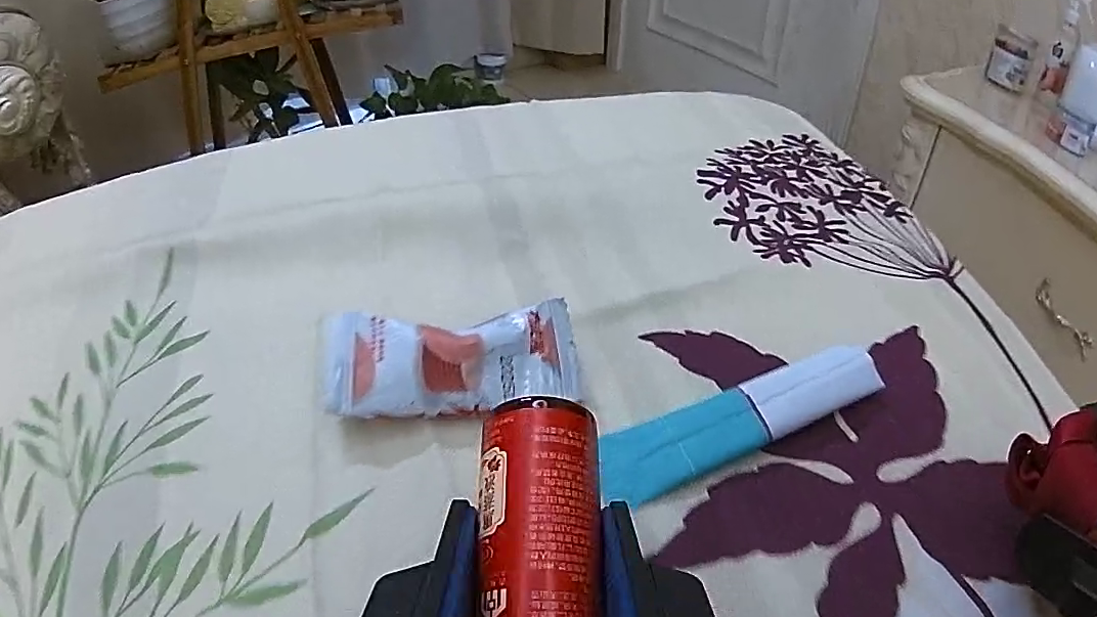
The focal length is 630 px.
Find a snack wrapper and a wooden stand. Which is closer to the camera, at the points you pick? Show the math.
Snack wrapper: pixel (383, 368), depth ~ 16.8 cm
Wooden stand: pixel (194, 50), depth ~ 87.0 cm
Comparison: 16.8 < 87.0
Closer to the camera: snack wrapper
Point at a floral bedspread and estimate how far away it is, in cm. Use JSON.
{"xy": [47, 461], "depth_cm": 16.1}
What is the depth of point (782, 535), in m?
0.152
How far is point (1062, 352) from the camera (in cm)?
66.6
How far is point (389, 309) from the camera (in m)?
0.208
